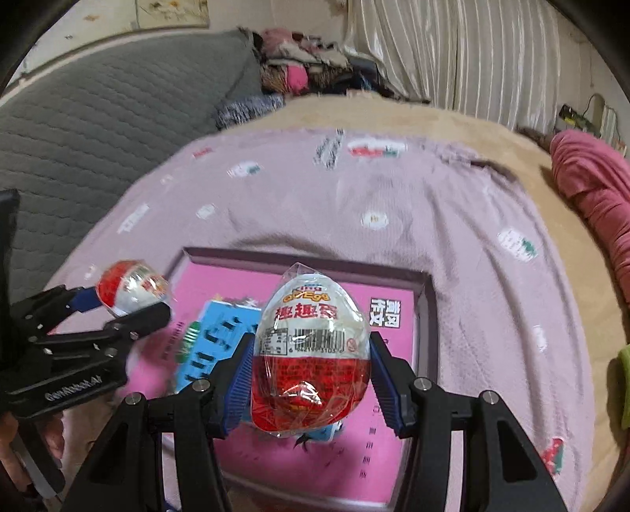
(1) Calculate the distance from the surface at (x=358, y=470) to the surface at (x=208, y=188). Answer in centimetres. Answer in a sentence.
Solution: The segment joining the surface at (x=358, y=470) and the surface at (x=208, y=188) has a length of 49.6 cm.
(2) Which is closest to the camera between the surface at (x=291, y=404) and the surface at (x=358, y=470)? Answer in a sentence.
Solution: In this photo, of the surface at (x=291, y=404) and the surface at (x=358, y=470), the one closer to the camera is the surface at (x=291, y=404).
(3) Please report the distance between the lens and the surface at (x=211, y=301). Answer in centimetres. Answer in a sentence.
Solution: The surface at (x=211, y=301) sits 26.7 cm from the camera.
